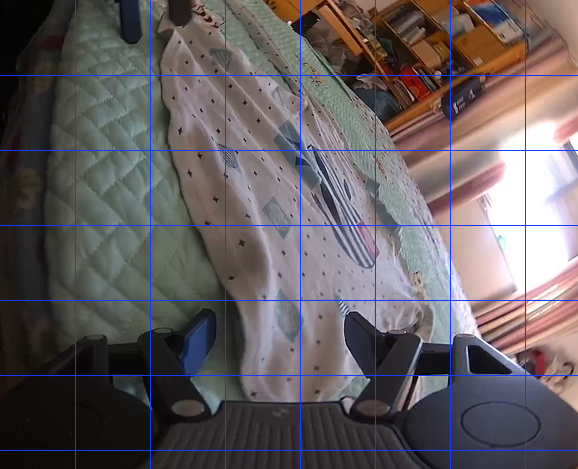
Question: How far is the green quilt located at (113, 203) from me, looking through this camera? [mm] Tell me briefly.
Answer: About 133 mm from the camera.

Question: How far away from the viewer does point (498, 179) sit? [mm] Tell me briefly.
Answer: Depth: 2047 mm.

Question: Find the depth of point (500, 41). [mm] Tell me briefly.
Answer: Roughly 1666 mm.

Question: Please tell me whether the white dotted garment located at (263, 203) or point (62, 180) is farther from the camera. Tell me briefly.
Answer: The farther one is the white dotted garment located at (263, 203).

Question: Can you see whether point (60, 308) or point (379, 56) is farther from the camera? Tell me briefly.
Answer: Point (379, 56), it's more distant.

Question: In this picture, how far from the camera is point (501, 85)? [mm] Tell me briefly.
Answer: About 1923 mm.

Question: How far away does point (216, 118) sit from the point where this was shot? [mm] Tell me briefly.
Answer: About 239 mm.

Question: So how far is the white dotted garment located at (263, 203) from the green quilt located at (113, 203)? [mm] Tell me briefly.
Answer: Looks like 123 mm.

